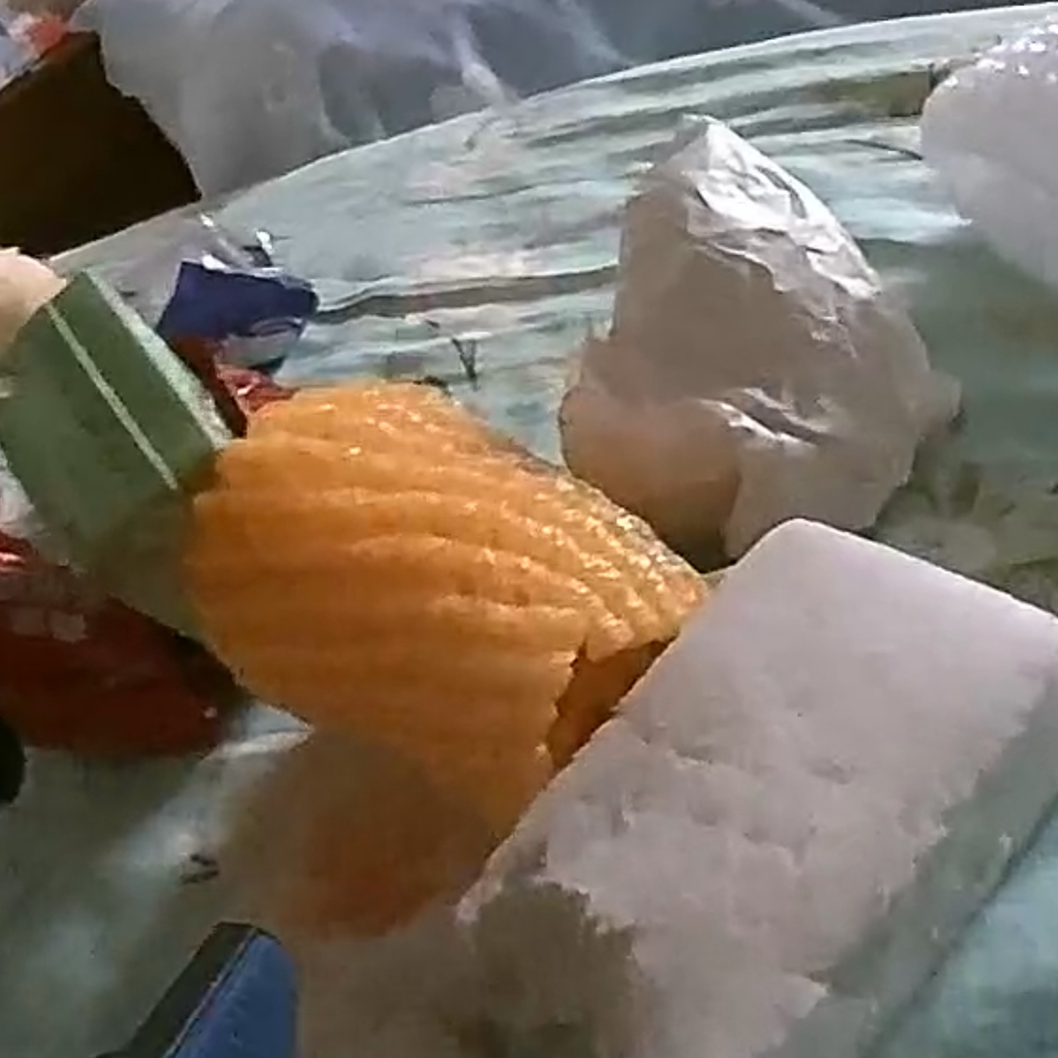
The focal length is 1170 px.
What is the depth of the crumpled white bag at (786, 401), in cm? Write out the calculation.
Physical span: about 5.8 cm
Edges: (618, 275), (901, 488)
Apparent span = sqrt((901 - 618)^2 + (488 - 275)^2) = 354 px
Distance = focal length * physical span / apparent span = 1170 * 5.8 / 354 = 19.2 cm
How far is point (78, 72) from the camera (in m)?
1.779
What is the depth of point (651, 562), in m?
0.164
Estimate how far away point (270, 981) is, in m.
0.105
